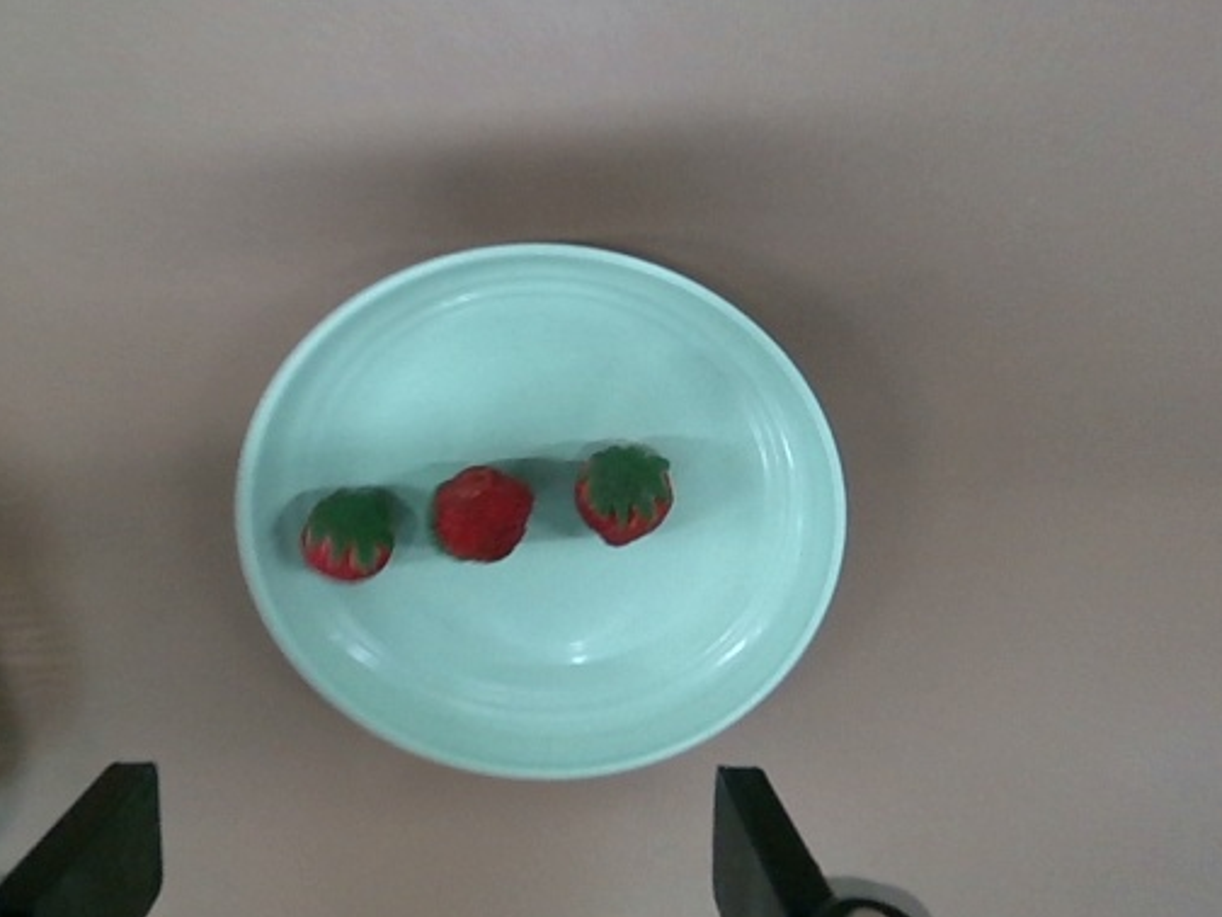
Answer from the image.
the plate located at (x=541, y=335) width (mm)	195
